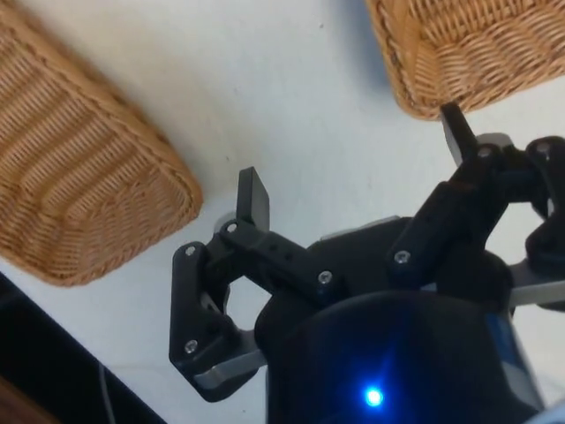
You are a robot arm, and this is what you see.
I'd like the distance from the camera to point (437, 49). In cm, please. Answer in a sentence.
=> Point (437, 49) sits about 40.4 cm away.
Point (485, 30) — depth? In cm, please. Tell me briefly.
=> Close to 39.4 cm.
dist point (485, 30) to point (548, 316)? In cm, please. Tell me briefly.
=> Just about 39.5 cm.
